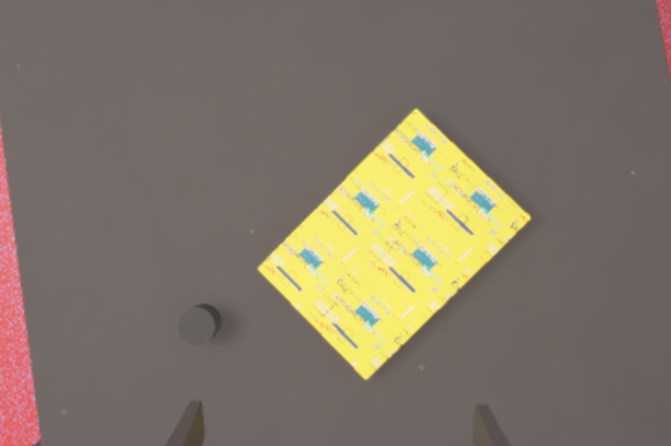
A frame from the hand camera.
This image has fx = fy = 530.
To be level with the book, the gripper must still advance 0.280m.
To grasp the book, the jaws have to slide right.
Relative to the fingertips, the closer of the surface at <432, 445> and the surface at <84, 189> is the surface at <432, 445>.
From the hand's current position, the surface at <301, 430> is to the left.
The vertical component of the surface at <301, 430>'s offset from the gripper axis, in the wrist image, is 0.217m down.
